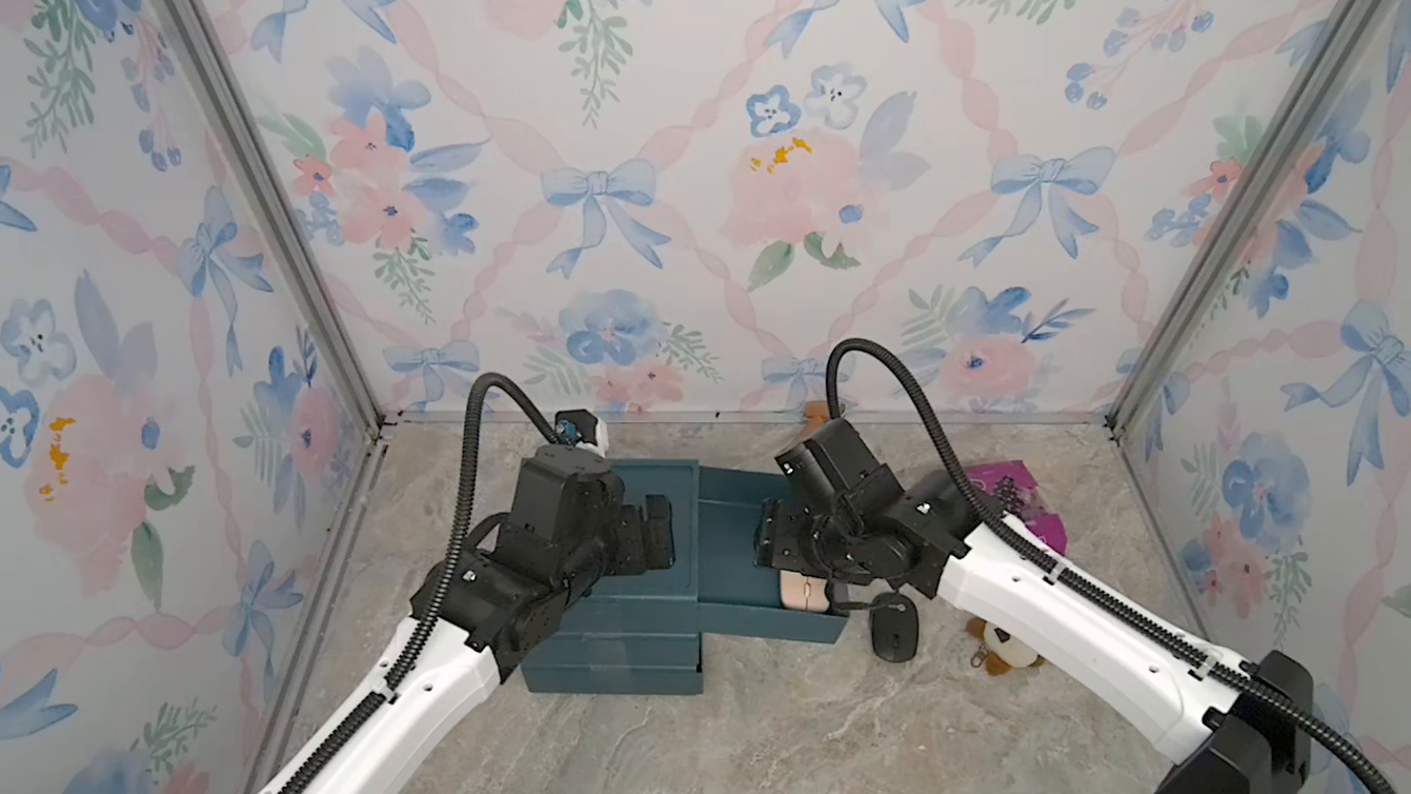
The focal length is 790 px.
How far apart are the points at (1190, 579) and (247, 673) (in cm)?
125.1
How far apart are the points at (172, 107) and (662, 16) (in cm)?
51.7
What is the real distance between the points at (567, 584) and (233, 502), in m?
0.551
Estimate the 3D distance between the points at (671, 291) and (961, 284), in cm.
40.4
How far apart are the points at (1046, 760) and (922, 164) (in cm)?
72.1
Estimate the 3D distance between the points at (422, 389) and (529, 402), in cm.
68.7
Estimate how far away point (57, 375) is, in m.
0.648
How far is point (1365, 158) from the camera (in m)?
0.820
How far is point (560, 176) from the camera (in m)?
0.976
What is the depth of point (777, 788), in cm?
87.8
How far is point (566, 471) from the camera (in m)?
0.561
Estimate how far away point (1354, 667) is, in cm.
82.7
